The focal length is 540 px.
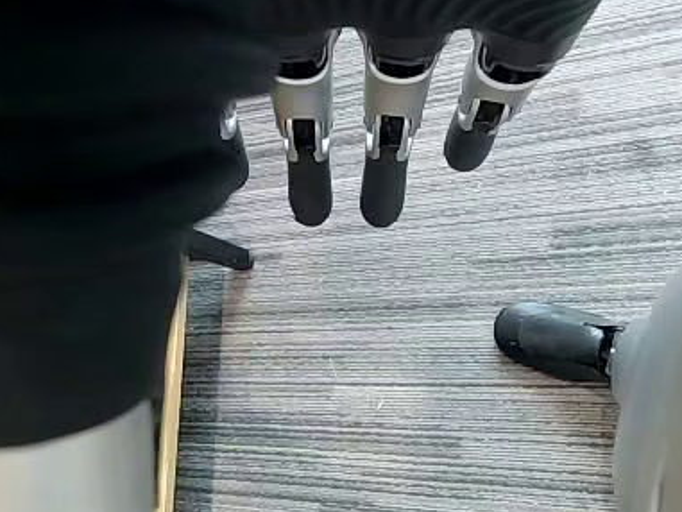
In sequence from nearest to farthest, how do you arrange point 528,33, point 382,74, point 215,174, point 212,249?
point 215,174 → point 528,33 → point 382,74 → point 212,249

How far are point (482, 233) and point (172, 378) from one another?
362 millimetres

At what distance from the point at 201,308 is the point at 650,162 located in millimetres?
532

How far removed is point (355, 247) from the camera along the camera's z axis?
0.625m

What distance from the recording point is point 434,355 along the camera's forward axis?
0.569 metres

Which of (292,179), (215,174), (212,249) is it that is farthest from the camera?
(212,249)

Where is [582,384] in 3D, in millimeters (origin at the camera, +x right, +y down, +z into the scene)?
(228, 120, 511)

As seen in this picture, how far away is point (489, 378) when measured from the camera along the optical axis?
0.544 metres

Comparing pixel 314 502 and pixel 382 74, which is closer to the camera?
pixel 382 74

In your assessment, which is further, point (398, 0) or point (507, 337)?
point (507, 337)

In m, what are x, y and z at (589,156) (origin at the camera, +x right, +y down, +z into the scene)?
(0.252, -0.101, 0.542)

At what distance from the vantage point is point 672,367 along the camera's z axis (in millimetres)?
154

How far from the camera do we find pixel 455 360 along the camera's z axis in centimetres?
56.0

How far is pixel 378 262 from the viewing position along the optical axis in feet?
2.004

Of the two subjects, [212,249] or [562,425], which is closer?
[562,425]

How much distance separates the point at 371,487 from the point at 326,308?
195 millimetres

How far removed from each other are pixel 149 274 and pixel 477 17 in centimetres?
5.7

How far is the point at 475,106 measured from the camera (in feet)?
0.431

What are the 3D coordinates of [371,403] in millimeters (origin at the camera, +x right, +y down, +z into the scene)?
(33, 158, 587)

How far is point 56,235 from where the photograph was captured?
0.044 metres

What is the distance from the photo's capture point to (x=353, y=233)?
0.628m

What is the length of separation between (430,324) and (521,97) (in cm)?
47.0

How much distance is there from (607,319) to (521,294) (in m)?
0.081
